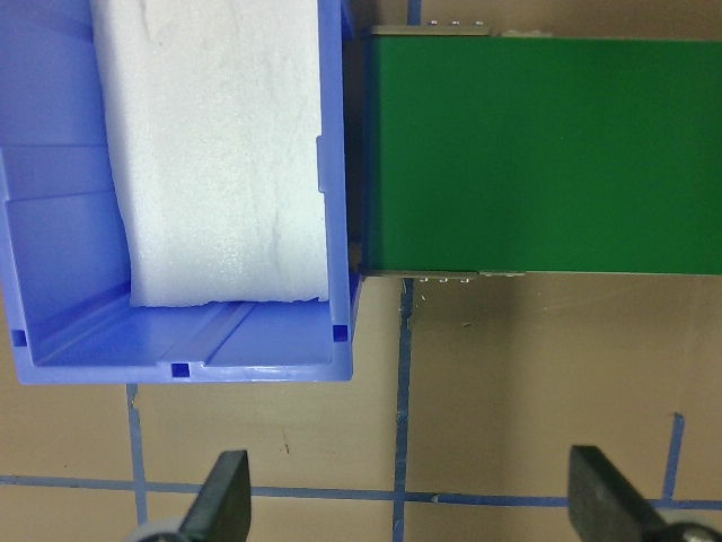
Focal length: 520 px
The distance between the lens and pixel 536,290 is 43.2 cm.
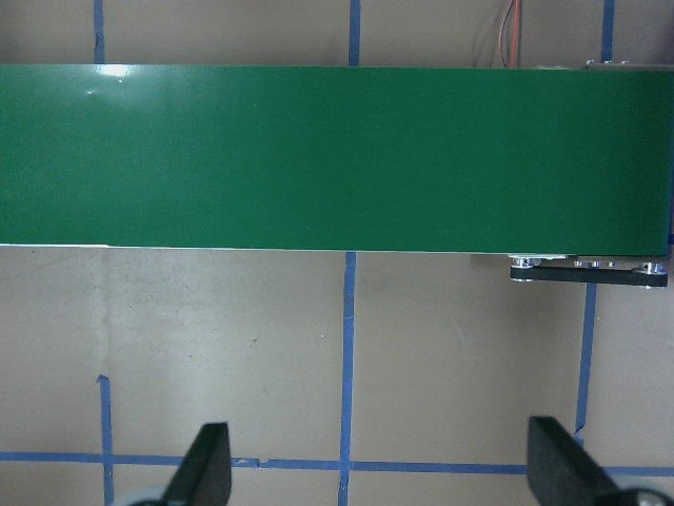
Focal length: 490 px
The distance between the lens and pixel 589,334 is 48.6 cm.
